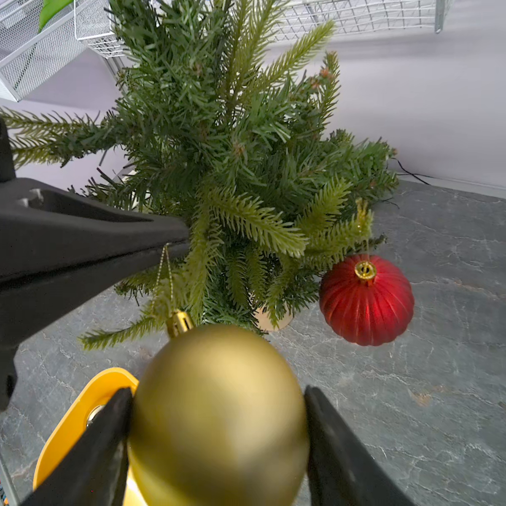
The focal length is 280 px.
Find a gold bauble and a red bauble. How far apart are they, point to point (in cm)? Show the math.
Gold bauble: pixel (218, 424), depth ≈ 7.0 cm
Red bauble: pixel (367, 296), depth ≈ 16.9 cm
Offset in the image plane ≈ 9.1 cm
Depth offset = 16.9 − 7.0 = 9.9 cm
Distance = √(offset in the image plane² + depth offset²) = √(9.1² + 9.9²) = 13.4 cm
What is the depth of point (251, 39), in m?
0.195
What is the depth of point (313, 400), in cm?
7.9
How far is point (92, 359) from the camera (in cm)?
49.5
